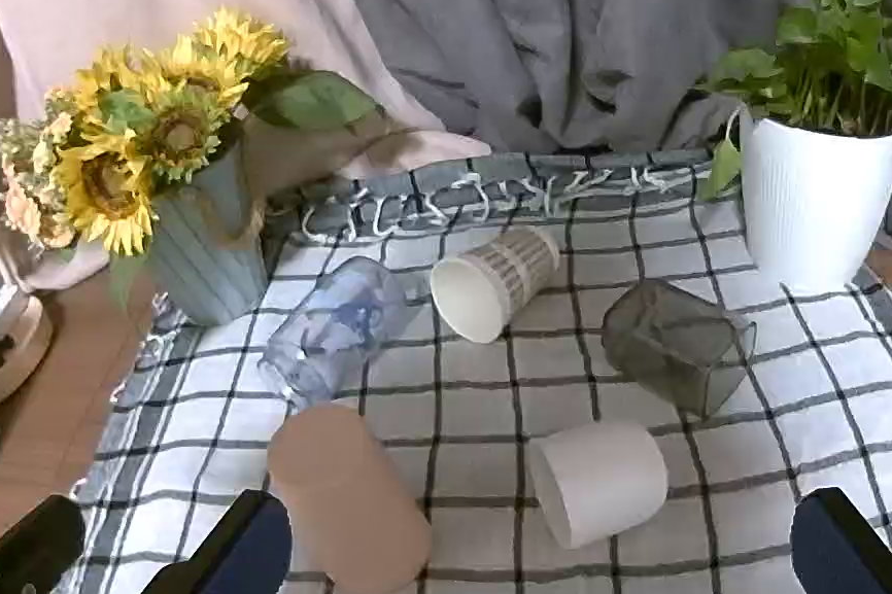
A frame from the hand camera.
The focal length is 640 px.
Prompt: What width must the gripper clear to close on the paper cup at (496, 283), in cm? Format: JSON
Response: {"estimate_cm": 6.1}

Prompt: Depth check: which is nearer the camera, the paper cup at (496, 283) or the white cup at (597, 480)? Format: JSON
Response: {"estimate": "white cup"}

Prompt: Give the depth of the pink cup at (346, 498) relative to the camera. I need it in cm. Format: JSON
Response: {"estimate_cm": 29.6}

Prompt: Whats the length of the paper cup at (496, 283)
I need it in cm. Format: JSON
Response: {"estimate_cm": 10.7}

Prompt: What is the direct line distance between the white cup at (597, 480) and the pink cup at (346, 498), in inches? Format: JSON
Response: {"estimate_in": 5.2}

